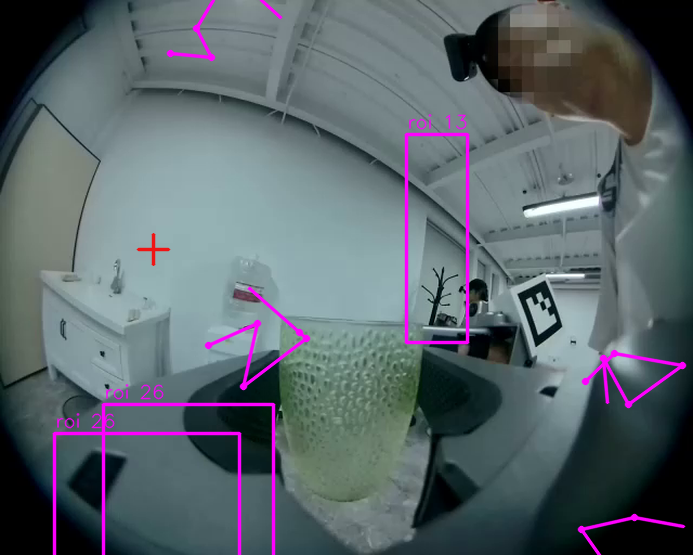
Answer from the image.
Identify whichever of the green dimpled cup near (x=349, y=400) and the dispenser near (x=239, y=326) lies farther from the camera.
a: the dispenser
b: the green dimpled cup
a: the dispenser
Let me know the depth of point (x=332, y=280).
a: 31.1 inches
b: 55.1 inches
b: 55.1 inches
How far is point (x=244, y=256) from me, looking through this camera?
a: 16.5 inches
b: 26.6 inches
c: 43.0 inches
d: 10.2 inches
c: 43.0 inches
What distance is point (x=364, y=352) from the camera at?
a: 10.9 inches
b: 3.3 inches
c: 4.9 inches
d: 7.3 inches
b: 3.3 inches
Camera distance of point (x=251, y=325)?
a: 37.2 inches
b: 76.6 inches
a: 37.2 inches
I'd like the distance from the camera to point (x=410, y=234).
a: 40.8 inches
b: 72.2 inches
b: 72.2 inches
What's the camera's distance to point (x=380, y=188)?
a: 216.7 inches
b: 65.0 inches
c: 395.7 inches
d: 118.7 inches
b: 65.0 inches
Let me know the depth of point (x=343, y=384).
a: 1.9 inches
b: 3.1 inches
b: 3.1 inches
